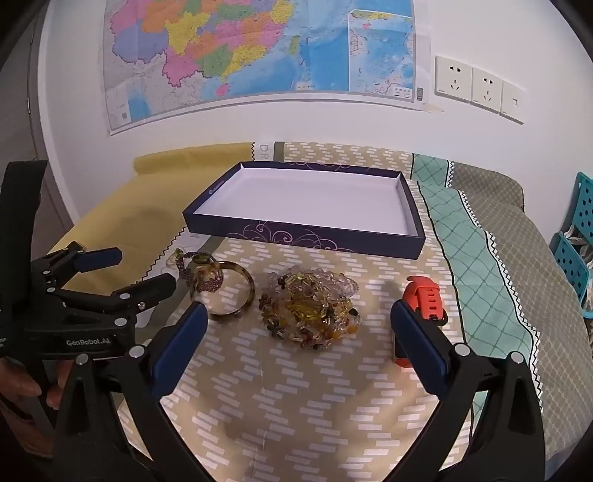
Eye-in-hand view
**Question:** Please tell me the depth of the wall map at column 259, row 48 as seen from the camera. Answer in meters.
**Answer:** Looks like 0.345 meters.

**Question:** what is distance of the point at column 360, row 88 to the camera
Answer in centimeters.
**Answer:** 36.7 centimeters.

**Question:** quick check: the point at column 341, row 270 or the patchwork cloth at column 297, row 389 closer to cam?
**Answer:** I'd say the patchwork cloth at column 297, row 389.

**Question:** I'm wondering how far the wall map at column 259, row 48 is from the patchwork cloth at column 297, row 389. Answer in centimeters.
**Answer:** roughly 54.8 centimeters

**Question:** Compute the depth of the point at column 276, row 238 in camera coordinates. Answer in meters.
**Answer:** 0.263 meters.

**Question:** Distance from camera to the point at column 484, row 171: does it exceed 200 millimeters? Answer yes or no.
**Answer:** Yes.

